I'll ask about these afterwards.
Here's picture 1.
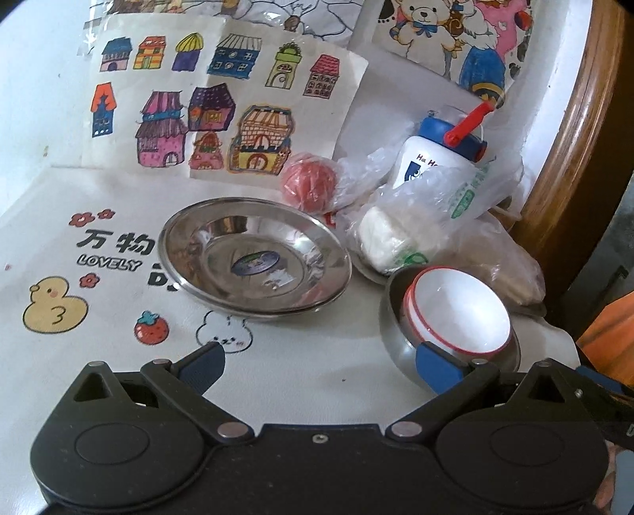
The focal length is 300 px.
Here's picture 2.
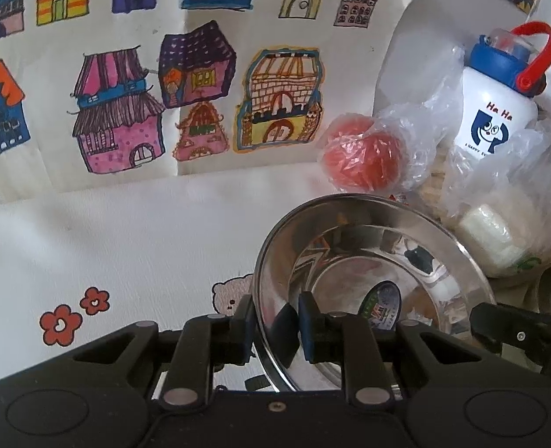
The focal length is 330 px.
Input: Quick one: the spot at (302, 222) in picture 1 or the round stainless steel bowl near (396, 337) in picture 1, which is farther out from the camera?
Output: spot at (302, 222) in picture 1
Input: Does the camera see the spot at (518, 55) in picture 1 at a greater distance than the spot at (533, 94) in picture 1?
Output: nope
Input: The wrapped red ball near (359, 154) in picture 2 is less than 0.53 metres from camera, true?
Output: yep
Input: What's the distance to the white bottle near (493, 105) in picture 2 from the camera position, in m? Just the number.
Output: 0.26
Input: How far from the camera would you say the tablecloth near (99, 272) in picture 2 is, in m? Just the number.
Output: 0.21
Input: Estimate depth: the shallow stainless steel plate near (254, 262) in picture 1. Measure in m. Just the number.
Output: 0.27
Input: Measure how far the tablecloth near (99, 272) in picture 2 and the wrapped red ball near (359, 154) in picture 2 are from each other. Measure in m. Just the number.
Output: 0.23
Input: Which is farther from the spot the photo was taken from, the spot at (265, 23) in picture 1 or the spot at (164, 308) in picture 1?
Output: spot at (265, 23) in picture 1
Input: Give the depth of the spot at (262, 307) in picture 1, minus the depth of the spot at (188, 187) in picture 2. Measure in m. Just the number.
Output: -0.09
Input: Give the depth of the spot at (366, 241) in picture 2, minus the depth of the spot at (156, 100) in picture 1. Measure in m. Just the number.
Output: -0.09
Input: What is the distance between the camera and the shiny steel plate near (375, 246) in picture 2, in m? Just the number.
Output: 0.21
